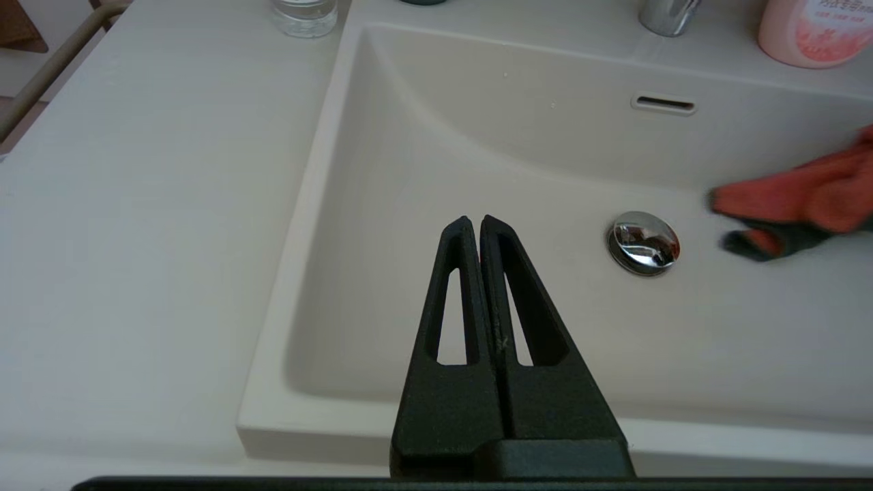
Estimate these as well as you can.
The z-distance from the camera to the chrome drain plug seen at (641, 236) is 44 cm.
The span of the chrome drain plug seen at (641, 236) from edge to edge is 7 cm.
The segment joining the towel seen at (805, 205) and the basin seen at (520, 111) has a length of 29 cm.
